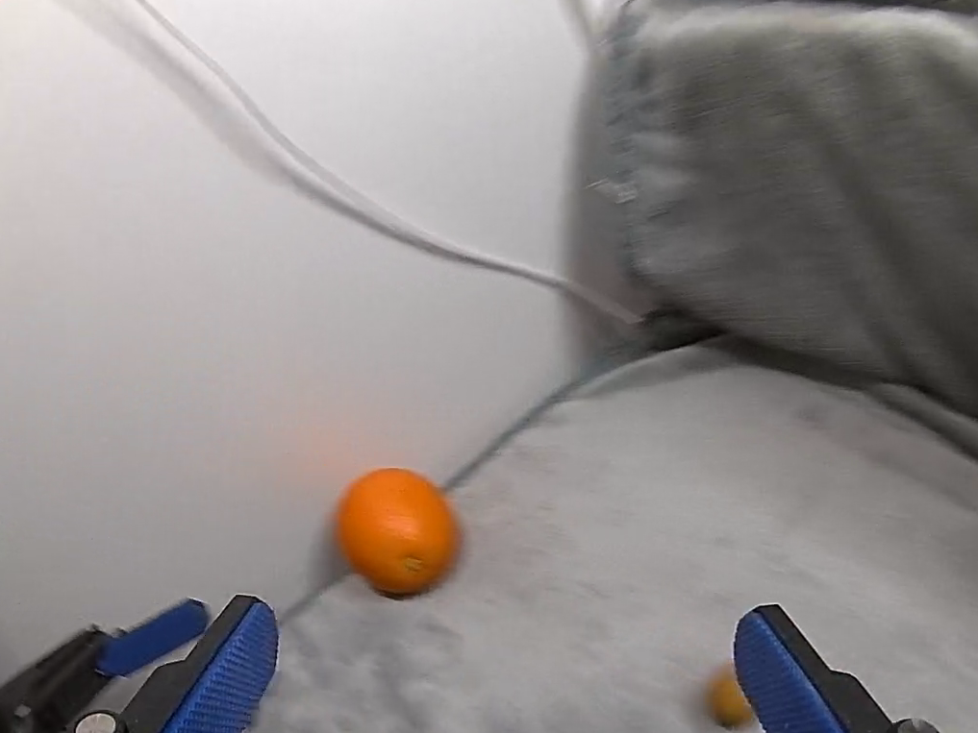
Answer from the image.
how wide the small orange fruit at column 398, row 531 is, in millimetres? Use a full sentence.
Edge to edge, the small orange fruit at column 398, row 531 spans 68 mm.
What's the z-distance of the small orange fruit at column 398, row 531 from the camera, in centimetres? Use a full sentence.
Measured from the camera, the small orange fruit at column 398, row 531 is 29.2 cm away.
